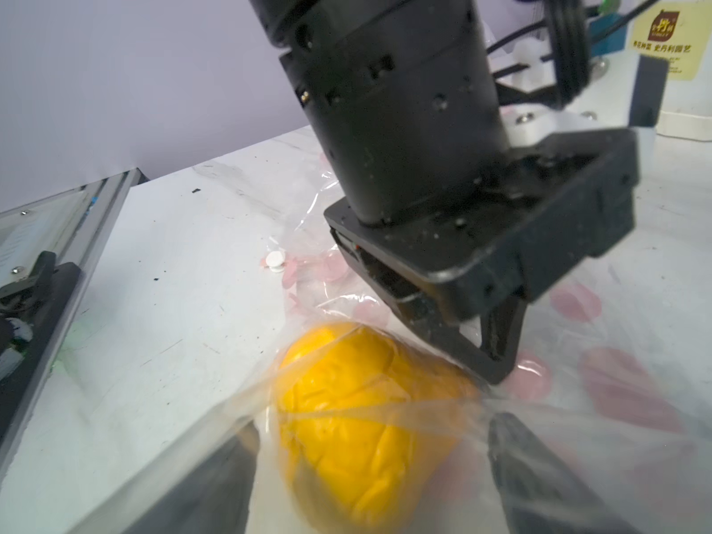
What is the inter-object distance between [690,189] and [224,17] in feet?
1.721

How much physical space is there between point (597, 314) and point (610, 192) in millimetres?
125

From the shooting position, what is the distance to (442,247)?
0.072 meters

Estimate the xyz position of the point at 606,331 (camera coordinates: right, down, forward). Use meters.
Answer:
(0.135, 0.033, 0.154)

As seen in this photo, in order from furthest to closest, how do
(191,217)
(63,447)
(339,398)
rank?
(191,217) → (63,447) → (339,398)

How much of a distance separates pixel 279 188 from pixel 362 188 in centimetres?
26.8

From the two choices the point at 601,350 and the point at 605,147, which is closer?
the point at 605,147

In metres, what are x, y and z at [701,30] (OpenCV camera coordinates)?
(0.259, -0.165, 0.205)

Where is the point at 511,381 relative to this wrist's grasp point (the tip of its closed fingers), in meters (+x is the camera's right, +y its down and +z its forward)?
(0.073, 0.005, 0.053)

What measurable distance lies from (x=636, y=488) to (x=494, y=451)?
0.244 ft

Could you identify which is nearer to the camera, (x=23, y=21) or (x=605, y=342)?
(x=605, y=342)

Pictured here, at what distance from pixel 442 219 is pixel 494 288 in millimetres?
25

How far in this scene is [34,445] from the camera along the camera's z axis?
187 millimetres

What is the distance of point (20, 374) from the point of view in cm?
21.6

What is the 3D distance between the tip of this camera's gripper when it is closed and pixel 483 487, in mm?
66

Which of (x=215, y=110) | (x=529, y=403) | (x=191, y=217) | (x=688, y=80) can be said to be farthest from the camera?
(x=215, y=110)

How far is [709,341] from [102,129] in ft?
2.095

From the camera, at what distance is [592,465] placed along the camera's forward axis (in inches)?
4.73

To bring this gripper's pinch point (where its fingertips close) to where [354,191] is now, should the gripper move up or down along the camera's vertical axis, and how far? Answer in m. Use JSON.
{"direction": "up", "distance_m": 0.071}

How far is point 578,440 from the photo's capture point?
0.416 feet

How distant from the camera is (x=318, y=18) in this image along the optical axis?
0.069 meters

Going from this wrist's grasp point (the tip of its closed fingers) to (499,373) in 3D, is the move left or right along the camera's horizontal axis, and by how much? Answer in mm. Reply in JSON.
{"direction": "right", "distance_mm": 61}

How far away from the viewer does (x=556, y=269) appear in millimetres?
71

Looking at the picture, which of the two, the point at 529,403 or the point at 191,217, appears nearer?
the point at 529,403

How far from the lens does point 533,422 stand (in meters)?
0.135

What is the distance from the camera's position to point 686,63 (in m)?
0.220

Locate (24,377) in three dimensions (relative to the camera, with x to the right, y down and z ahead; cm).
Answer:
(-22.2, 6.9, 21.6)
